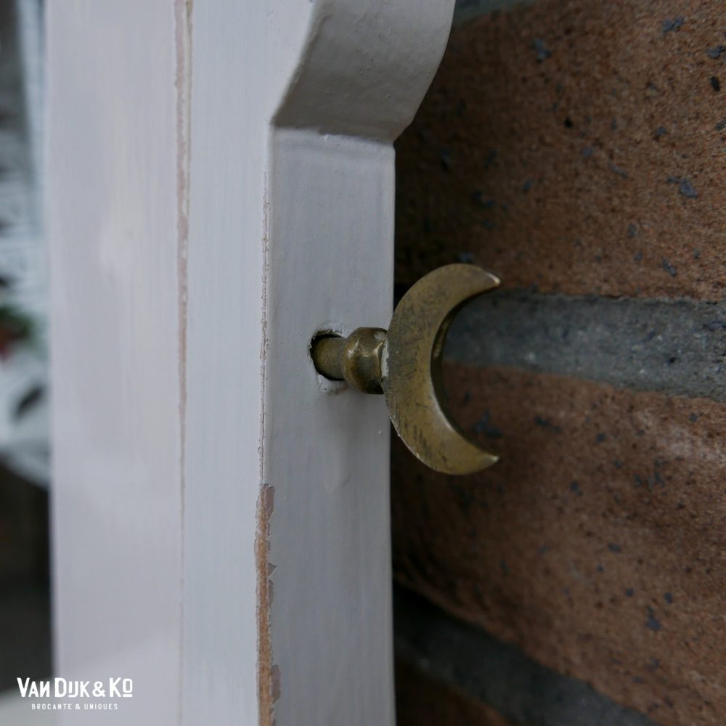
What distance is the brass pivot fitting from the camera at?
1: 0.13 m 2: 0.20 m 3: 0.09 m
2
